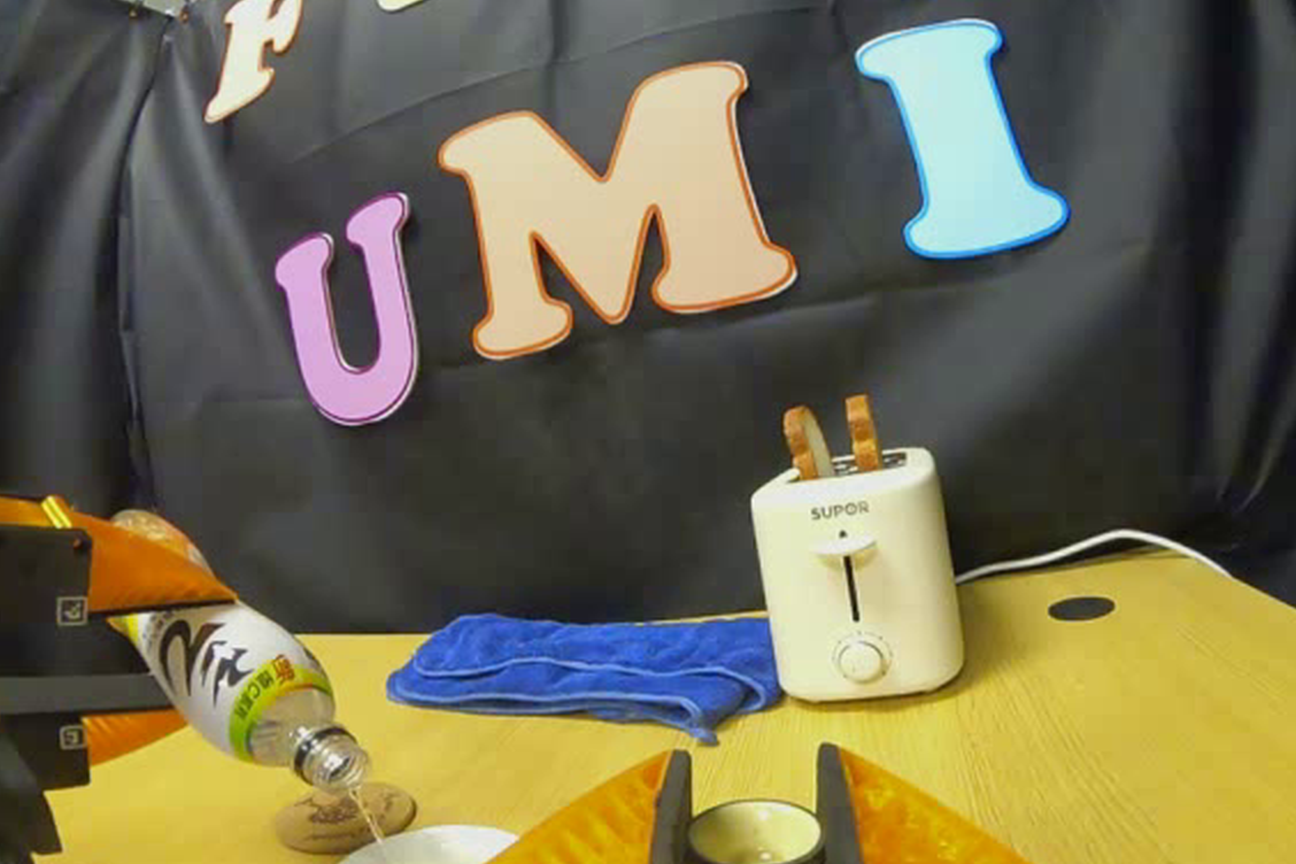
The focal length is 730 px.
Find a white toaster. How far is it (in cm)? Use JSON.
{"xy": [858, 571], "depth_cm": 45.5}
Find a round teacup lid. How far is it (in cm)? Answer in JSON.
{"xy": [754, 837], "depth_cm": 11.4}
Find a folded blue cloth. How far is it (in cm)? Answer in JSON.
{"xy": [596, 667], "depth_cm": 53.0}
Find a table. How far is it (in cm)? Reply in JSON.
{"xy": [1239, 789], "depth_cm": 25.5}
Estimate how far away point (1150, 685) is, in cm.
39.8
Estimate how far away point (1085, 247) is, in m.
0.67
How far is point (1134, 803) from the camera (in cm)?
27.5
